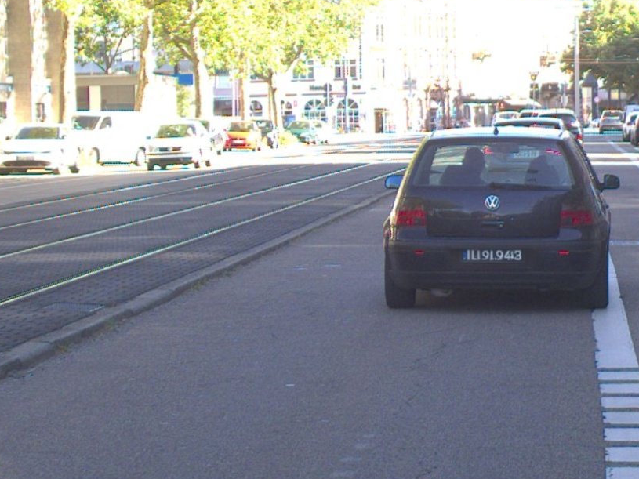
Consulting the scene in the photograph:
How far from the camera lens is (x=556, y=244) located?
19.3 meters

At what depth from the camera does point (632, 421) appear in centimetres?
1314

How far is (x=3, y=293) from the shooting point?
20902 millimetres

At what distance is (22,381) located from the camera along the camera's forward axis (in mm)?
15074

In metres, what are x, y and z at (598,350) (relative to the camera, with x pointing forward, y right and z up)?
(17.01, 1.77, -0.70)

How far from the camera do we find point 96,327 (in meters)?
17.9

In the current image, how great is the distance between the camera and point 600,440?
40.8 feet

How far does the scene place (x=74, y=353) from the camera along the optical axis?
1674 cm

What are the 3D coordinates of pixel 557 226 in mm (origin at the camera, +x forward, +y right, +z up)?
(19338, 1710, 88)

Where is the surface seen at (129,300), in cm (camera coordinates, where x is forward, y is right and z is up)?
(2037, -143, -45)

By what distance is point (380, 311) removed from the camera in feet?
66.6

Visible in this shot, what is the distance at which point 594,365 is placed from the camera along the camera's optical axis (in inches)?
633
